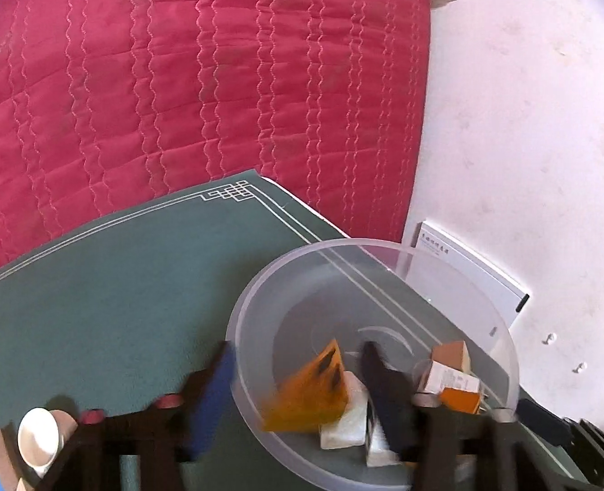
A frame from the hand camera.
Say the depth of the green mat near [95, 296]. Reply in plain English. Along the camera's viewing axis, the green mat near [95, 296] is 234 mm out.
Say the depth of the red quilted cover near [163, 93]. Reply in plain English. Along the camera's viewing axis, the red quilted cover near [163, 93] is 334 mm out.
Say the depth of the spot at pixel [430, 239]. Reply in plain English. Along the camera's viewing axis, the spot at pixel [430, 239] is 808 mm out.
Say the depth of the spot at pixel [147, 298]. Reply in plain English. Along the camera's viewing axis, the spot at pixel [147, 298] is 239 mm out.
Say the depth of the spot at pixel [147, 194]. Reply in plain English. Along the camera's viewing axis, the spot at pixel [147, 194] is 396 mm out.
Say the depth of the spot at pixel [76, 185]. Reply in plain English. Along the camera's viewing axis, the spot at pixel [76, 185] is 315 mm out.
